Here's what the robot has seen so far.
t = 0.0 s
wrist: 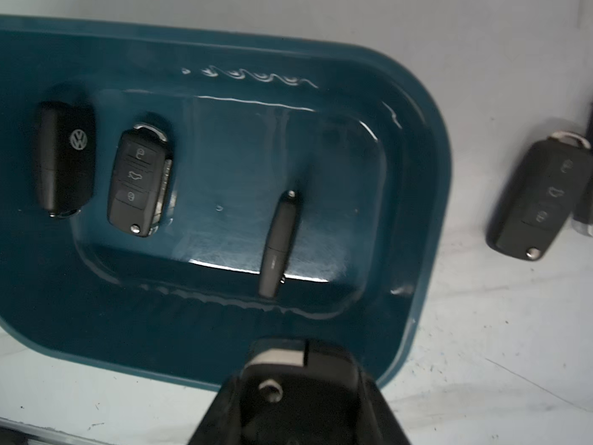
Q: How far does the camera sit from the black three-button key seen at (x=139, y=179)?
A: That's 176 millimeters.
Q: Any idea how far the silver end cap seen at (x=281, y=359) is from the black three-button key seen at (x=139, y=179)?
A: That's roughly 149 millimeters.
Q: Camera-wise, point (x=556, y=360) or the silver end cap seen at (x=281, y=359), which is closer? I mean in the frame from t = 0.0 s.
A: The silver end cap seen at (x=281, y=359).
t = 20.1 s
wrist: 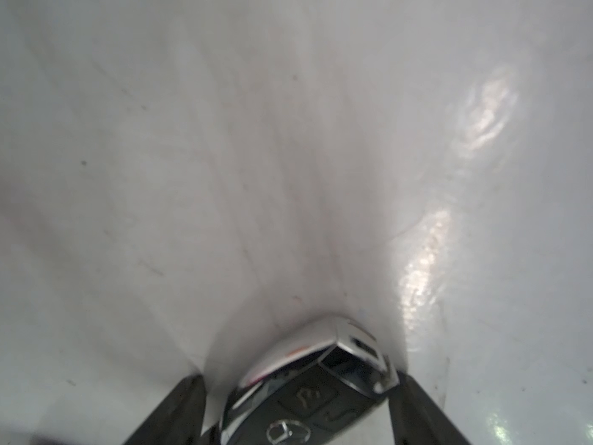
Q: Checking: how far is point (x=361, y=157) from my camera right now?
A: About 62 millimeters.
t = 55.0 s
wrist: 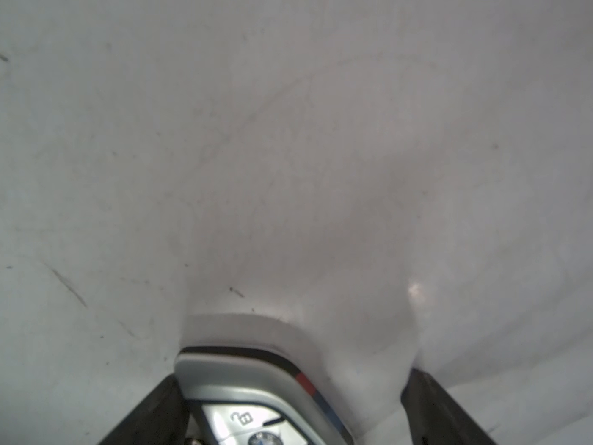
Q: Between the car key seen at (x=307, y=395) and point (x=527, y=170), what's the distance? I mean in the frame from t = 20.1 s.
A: About 72 millimeters, straight-line.
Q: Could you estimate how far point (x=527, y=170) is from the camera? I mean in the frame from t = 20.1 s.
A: I'd say 63 millimeters.
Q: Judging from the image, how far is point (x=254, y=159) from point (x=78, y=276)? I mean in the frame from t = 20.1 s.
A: It comes to 57 millimeters.
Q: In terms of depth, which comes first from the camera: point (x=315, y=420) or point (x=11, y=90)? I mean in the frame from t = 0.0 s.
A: Point (x=315, y=420) is the nearer one.
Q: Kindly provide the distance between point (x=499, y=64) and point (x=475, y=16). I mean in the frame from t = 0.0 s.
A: roughly 28 millimeters
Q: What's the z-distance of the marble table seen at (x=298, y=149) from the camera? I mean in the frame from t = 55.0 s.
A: The camera is 72 millimeters from the marble table seen at (x=298, y=149).
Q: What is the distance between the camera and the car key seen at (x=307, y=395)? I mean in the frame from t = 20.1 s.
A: It's about 73 millimeters away.
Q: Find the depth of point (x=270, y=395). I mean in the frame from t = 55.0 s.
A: I'd say 81 millimeters.
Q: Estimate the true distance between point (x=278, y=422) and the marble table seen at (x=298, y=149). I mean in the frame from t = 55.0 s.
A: Around 73 millimeters.
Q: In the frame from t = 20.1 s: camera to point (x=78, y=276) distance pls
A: Its depth is about 77 millimeters.
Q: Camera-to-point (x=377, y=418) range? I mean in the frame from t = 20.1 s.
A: Maybe 102 millimeters.
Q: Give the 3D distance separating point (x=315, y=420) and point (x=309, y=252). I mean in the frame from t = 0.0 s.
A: Roughly 123 millimeters in a straight line.
